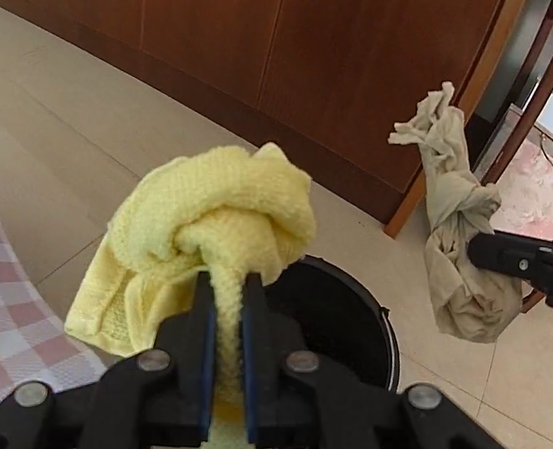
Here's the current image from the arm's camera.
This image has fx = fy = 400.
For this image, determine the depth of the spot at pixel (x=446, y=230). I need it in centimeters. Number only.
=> 20.3
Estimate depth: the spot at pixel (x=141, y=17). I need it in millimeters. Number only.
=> 881
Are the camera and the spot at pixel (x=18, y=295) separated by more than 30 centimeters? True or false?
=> False
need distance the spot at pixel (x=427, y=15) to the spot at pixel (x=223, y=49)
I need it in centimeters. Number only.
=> 46.3
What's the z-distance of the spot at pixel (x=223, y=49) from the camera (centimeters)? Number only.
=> 82.5
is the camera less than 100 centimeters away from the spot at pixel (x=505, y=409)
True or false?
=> True
